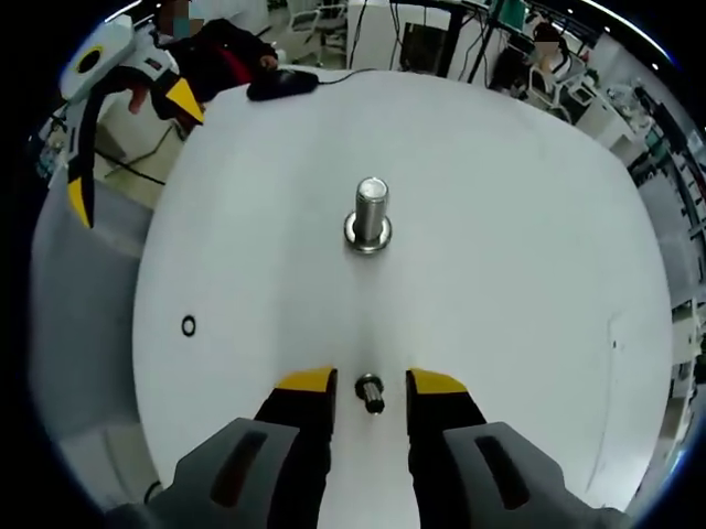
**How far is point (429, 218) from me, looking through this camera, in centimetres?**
approximately 19.7 cm

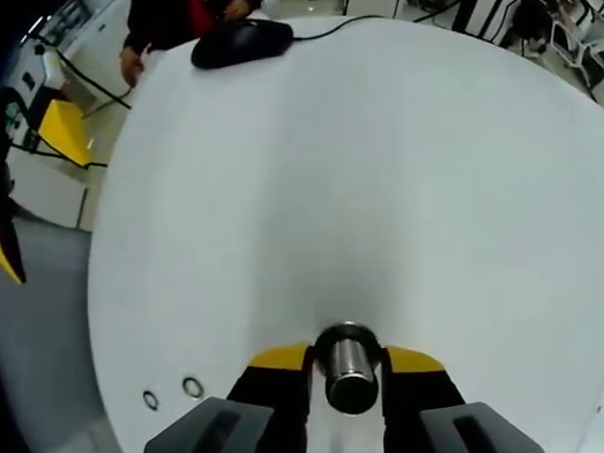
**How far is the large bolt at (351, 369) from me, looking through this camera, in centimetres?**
approximately 7.5 cm

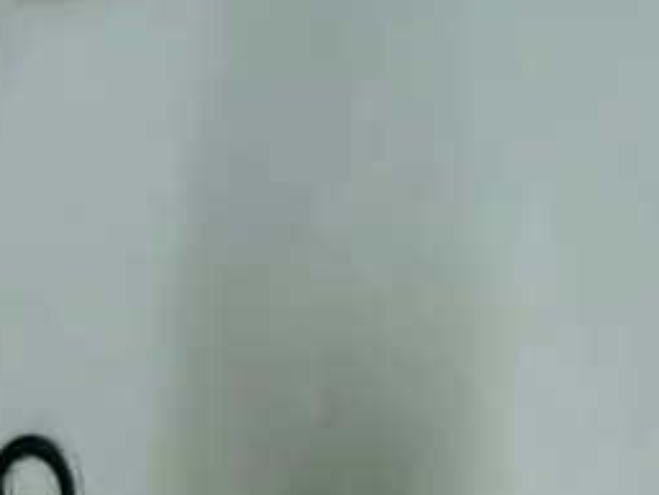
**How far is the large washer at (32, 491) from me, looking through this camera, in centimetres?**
approximately 14.1 cm

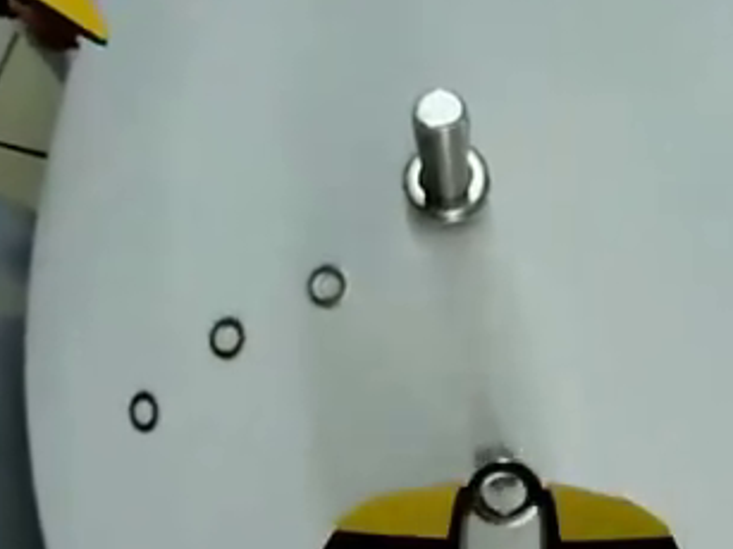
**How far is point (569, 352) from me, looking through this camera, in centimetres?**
approximately 18.9 cm

